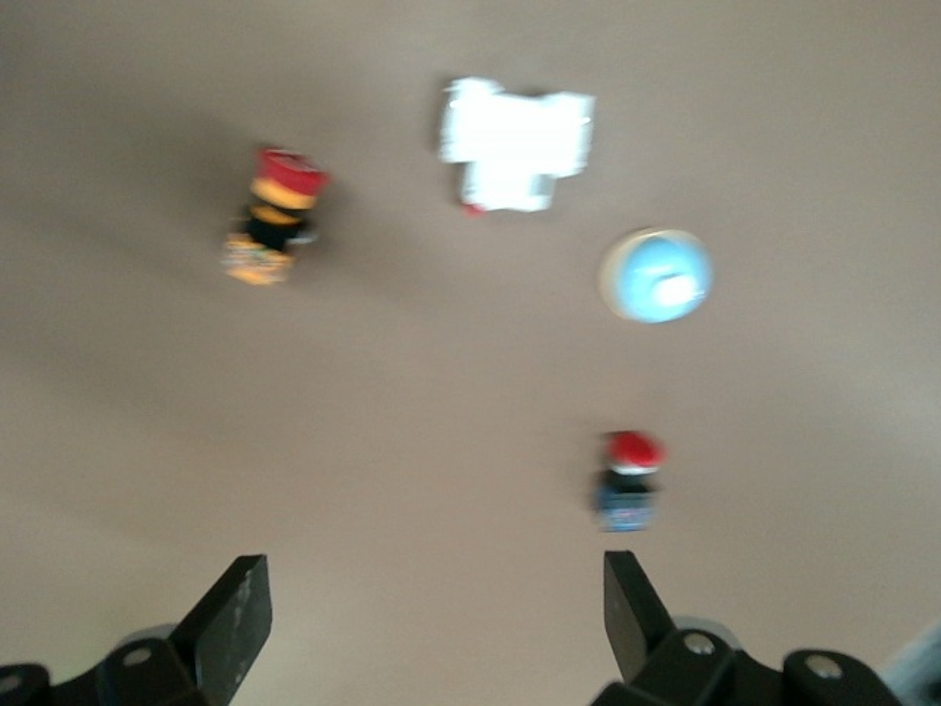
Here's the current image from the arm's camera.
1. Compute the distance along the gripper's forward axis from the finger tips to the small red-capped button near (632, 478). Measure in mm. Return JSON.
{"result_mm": 276}
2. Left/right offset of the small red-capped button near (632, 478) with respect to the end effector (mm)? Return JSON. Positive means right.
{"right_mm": 139}
